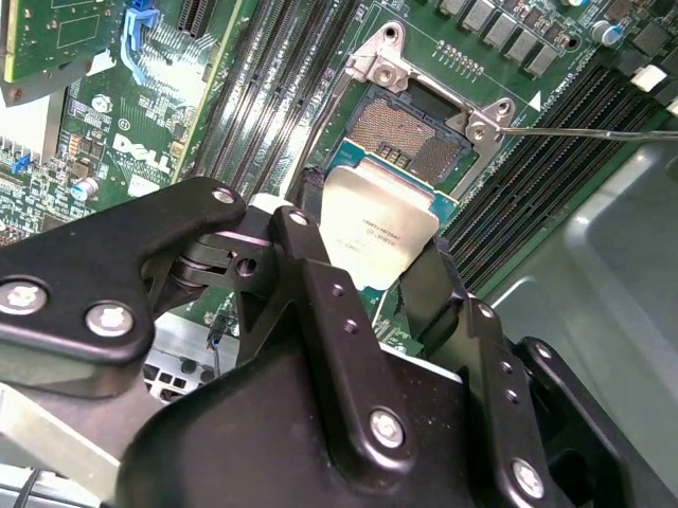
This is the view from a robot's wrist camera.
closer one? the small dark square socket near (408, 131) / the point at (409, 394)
The point at (409, 394).

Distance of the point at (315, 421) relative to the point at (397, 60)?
0.141 m.

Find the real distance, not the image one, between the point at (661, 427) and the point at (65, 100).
0.254 m.

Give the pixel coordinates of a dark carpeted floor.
Not in this picture.

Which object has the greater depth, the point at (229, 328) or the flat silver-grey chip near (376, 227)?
The point at (229, 328).

